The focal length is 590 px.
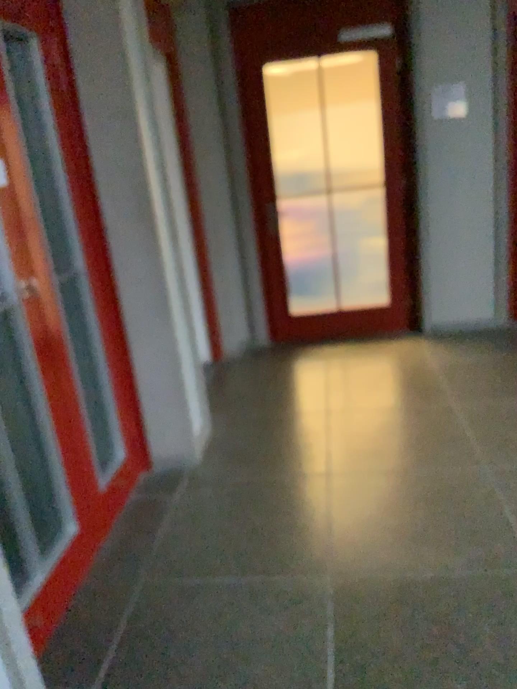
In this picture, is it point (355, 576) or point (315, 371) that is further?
point (315, 371)

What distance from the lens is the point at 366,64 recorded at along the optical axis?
159 inches

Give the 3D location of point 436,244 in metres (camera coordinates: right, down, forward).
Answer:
(1.29, -0.66, 4.25)

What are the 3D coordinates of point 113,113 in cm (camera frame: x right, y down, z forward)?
(-60, -93, 246)

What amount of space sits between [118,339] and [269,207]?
2.06m

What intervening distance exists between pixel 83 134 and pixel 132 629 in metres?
1.90

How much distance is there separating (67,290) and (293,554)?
1.31 m

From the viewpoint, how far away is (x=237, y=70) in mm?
4078

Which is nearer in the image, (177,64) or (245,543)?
(245,543)

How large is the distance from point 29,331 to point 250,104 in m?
2.80

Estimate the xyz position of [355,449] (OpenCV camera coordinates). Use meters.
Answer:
(0.48, 0.55, 2.88)

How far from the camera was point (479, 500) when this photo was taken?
235 centimetres

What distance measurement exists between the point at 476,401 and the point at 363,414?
0.62 metres

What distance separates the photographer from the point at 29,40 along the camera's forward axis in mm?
2141

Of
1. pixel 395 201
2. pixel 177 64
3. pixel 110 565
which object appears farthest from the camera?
pixel 395 201

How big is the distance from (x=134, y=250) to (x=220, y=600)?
148 cm

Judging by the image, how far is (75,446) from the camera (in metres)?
2.17

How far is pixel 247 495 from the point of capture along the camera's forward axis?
2605mm

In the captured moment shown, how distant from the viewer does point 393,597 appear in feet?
6.27

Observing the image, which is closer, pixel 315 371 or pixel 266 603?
pixel 266 603

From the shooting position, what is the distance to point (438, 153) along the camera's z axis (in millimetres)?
4070

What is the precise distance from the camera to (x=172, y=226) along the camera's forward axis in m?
2.77

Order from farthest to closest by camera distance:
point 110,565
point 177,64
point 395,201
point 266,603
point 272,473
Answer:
point 395,201 > point 177,64 > point 272,473 > point 110,565 > point 266,603
